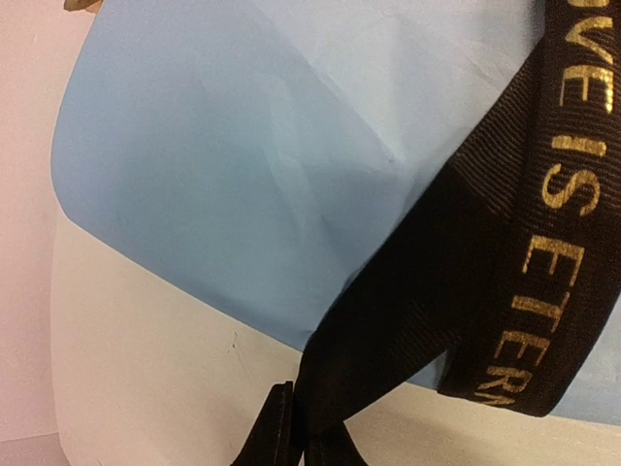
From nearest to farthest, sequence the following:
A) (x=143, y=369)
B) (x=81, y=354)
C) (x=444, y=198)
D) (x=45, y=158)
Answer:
(x=444, y=198), (x=143, y=369), (x=81, y=354), (x=45, y=158)

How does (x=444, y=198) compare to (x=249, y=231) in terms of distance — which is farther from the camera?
(x=249, y=231)

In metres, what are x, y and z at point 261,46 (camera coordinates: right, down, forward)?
(-0.009, -0.041, 0.067)

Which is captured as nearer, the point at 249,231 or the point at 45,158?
the point at 249,231

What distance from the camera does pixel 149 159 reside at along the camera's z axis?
0.284ft

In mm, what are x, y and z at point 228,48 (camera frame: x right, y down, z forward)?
(-18, -43, 70)

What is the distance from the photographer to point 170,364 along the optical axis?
16.1cm

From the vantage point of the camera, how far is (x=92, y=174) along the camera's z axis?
98 millimetres

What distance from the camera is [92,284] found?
23.6cm

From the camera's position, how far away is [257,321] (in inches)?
3.40

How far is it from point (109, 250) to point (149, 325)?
7.9cm

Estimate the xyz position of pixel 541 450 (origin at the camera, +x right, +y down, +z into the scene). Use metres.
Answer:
(0.070, 0.065, 0.063)

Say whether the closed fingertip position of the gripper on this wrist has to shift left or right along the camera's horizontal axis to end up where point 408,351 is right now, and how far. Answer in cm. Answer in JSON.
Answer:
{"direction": "right", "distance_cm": 2.1}

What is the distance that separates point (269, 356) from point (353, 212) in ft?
0.264

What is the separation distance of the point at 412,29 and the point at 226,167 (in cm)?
5.2

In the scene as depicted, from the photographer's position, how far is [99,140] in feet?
0.304

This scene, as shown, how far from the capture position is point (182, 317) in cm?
15.6

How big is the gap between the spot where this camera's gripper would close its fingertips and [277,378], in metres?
0.028

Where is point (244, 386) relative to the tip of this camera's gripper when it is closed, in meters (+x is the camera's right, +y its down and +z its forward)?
(-0.025, 0.016, 0.035)

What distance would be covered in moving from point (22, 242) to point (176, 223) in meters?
0.414

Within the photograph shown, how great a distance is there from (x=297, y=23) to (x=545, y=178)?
5.8 centimetres

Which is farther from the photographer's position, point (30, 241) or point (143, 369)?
point (30, 241)

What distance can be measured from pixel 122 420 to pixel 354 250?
247 millimetres

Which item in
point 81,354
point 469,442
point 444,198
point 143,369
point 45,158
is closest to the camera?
point 444,198

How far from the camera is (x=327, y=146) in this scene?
0.066 m

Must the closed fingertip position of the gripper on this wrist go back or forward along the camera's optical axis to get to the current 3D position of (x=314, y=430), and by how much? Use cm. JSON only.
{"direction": "back", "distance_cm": 2.7}

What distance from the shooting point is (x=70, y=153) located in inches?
3.95
